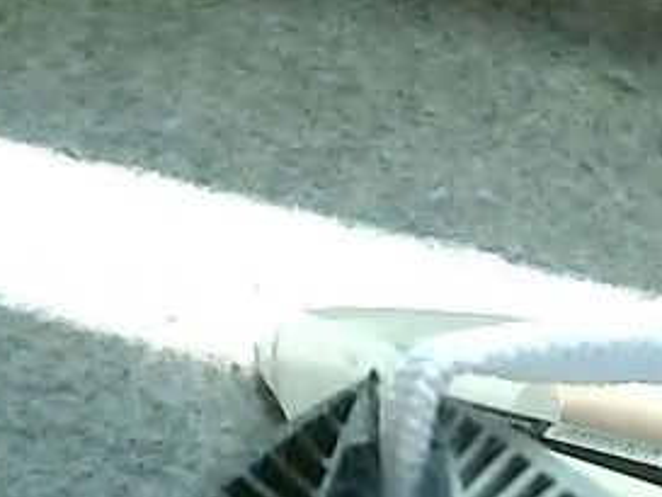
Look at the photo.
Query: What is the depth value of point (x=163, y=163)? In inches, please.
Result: Looks like 14.5 inches.
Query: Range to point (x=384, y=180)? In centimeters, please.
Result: Roughly 38.3 centimeters.
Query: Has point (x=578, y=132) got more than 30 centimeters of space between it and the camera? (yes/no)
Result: yes
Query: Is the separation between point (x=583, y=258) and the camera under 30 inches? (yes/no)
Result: yes
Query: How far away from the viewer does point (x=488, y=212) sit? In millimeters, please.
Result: Roughly 383 millimeters from the viewpoint.
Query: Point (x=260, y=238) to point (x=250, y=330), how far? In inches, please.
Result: It's about 1.4 inches.
